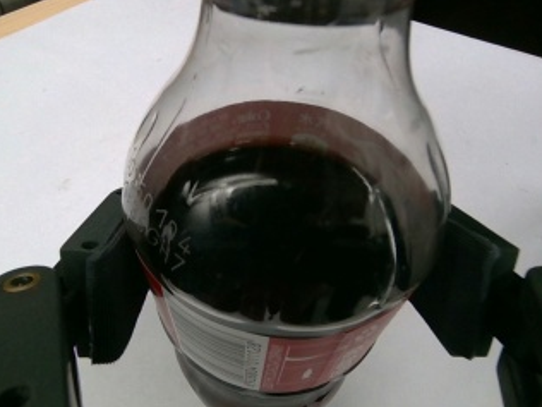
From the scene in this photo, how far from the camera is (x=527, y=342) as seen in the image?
0.070 meters

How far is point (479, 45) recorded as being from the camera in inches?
15.39

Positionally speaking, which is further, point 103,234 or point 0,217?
point 0,217

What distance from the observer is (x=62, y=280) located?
2.83 inches

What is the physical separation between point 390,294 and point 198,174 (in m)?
0.041

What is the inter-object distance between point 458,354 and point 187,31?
38.5cm

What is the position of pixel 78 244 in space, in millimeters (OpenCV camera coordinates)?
(-40, 8, 73)

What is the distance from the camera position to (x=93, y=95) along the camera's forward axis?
306 mm

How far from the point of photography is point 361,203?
0.217 ft

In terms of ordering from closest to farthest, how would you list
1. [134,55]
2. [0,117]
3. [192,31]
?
[0,117] → [134,55] → [192,31]

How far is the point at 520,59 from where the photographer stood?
377 millimetres

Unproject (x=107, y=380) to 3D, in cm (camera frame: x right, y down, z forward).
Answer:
(-7.9, 8.5, 17.3)

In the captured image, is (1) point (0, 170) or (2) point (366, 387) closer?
(2) point (366, 387)

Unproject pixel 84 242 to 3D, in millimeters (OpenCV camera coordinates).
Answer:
(-39, 8, 74)

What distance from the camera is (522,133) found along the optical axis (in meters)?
0.308

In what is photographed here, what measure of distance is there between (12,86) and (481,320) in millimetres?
374

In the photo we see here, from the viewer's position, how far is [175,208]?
68mm

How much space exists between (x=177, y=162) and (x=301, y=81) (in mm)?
26

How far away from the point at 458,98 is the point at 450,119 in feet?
0.107

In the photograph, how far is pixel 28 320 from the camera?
0.190 ft

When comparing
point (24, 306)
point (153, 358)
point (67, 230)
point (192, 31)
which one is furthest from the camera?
point (192, 31)

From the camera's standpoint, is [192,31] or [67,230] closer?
[67,230]

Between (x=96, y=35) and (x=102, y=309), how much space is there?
37.9cm
